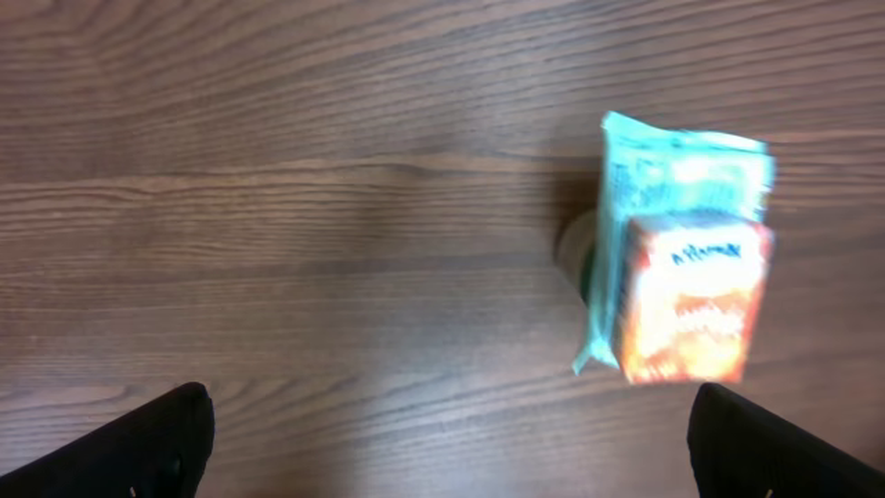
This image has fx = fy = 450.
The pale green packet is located 163 mm from the end effector's fingertips.
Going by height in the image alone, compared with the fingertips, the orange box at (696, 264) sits higher.
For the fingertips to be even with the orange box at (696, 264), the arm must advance 95 mm.
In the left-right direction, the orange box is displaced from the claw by 106 mm right.
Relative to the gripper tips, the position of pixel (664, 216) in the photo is higher.
